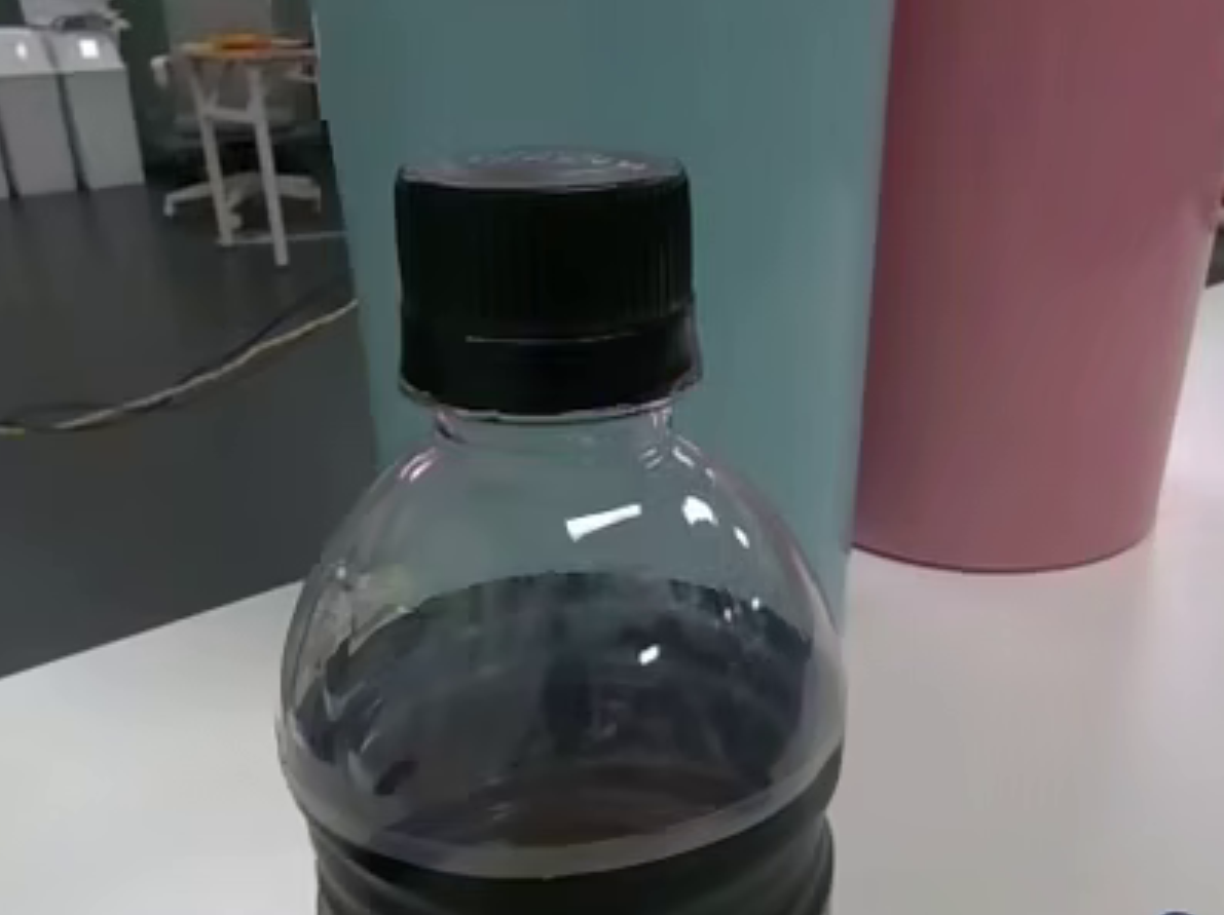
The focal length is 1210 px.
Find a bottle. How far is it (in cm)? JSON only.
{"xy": [562, 753], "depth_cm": 12.5}
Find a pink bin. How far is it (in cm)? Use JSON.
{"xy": [1062, 97], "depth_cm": 35.7}
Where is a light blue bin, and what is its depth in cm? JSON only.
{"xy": [747, 20], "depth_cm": 26.9}
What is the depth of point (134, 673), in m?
0.382
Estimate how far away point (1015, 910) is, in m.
0.287
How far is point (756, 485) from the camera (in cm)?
33.2
